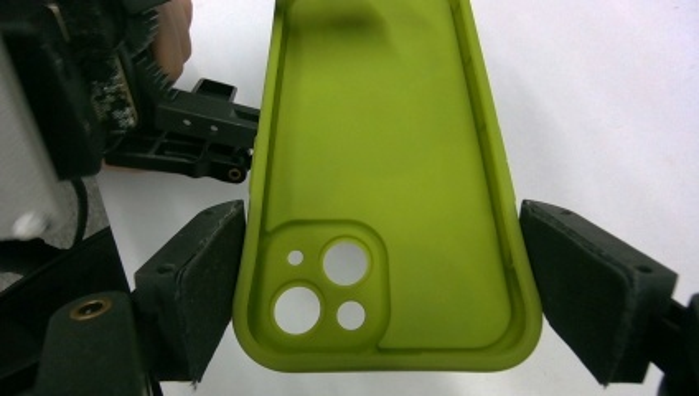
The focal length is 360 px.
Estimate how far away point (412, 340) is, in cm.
8.3
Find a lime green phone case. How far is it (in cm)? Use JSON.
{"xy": [379, 180], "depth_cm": 9.9}
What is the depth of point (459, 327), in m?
0.08
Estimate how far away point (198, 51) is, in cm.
27.5
